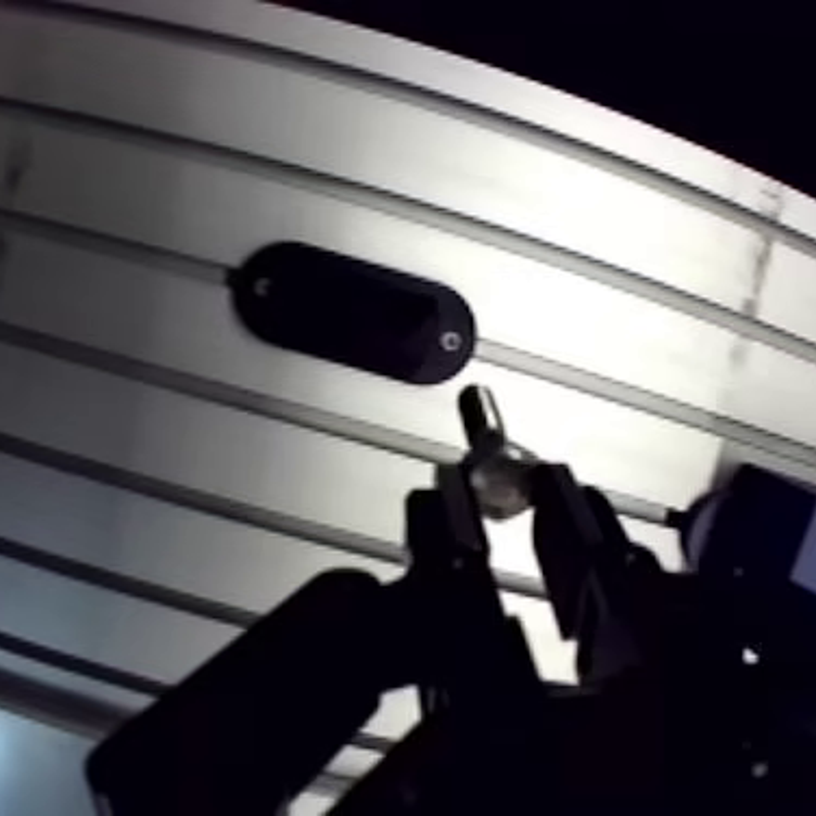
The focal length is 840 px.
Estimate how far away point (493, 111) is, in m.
0.348
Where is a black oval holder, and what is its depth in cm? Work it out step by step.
Pixel: (352, 311)
Edges: (337, 362), (365, 260)
Size in the image = √((365 - 337)² + (362 - 260)²) = 106 px
True size ≈ 4.5 cm
Distance = focal length · true size / size in the image = 840 · 4.5 / 106 = 35.7 cm
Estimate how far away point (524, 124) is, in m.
0.350
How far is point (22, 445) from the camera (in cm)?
36.3
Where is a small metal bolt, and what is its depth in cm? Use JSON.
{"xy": [487, 441], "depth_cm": 18.6}
